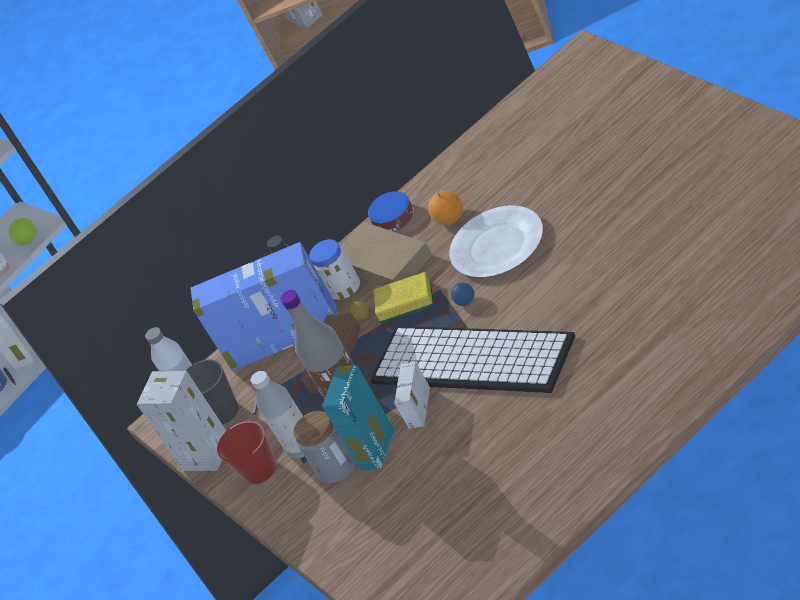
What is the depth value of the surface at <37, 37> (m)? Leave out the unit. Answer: 6.70
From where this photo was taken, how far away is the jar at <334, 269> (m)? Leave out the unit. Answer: 3.84
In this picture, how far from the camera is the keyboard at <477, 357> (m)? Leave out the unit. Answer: 3.63
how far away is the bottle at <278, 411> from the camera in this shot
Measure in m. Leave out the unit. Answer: 3.57
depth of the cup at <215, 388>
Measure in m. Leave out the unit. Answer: 3.72
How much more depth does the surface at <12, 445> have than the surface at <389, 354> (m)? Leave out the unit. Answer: 1.60
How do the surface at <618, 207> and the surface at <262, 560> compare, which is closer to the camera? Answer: surface at <618, 207>
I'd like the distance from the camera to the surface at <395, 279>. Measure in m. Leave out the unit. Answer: 3.84
